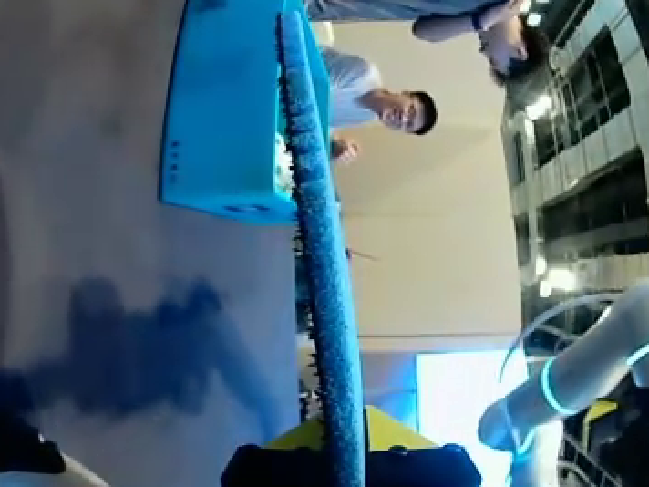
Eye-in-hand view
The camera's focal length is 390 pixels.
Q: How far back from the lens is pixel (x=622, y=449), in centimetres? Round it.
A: About 341 centimetres from the camera.
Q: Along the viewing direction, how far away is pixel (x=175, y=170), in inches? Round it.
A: I'd say 16 inches.
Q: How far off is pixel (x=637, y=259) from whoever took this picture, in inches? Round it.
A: It's about 142 inches away.
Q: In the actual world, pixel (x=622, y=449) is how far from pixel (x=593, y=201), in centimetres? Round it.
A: About 361 centimetres apart.
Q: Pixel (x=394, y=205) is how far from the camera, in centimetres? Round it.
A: I'd say 251 centimetres.
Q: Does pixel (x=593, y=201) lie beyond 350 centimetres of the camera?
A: Yes
